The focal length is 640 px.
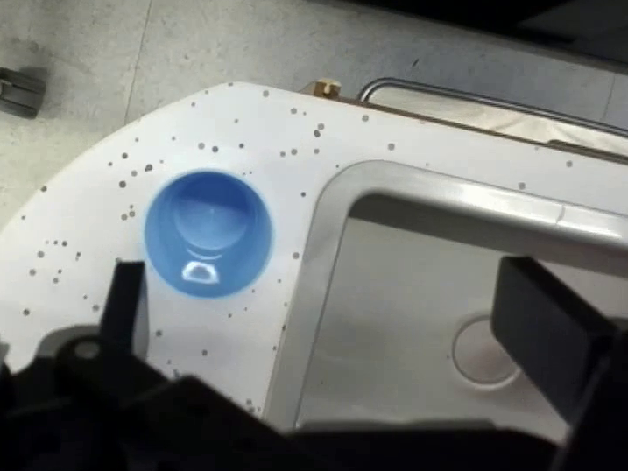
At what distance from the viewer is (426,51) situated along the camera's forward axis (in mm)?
849

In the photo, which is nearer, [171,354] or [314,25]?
[171,354]

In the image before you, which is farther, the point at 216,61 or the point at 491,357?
the point at 216,61

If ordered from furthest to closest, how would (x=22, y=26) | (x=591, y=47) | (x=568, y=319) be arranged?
(x=591, y=47)
(x=22, y=26)
(x=568, y=319)

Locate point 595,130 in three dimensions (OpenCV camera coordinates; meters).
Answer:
(0.177, -0.068, 0.443)

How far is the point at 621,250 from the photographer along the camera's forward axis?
0.321 m

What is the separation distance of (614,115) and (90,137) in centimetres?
68.4

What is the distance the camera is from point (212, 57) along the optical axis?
81.2 cm

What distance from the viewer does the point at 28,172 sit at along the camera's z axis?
0.789 metres

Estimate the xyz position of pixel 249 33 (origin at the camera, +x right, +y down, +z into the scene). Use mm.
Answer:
(-83, -260, 815)

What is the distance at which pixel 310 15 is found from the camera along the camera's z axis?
82.4 centimetres

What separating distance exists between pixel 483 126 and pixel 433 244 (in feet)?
0.326

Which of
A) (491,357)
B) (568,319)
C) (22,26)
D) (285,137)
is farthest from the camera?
(22,26)

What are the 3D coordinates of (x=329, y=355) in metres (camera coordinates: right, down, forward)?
(0.008, 0.069, 0.380)

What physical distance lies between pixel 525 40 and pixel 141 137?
69.3 centimetres

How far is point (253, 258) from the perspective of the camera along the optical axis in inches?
12.16

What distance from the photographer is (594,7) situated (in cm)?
70.4

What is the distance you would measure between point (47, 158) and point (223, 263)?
581mm

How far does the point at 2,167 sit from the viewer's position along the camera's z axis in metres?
0.783

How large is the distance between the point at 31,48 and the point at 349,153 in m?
0.638

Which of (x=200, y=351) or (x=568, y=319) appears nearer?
(x=568, y=319)

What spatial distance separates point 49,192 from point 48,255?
3.1 centimetres

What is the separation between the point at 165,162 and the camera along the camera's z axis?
0.960 feet
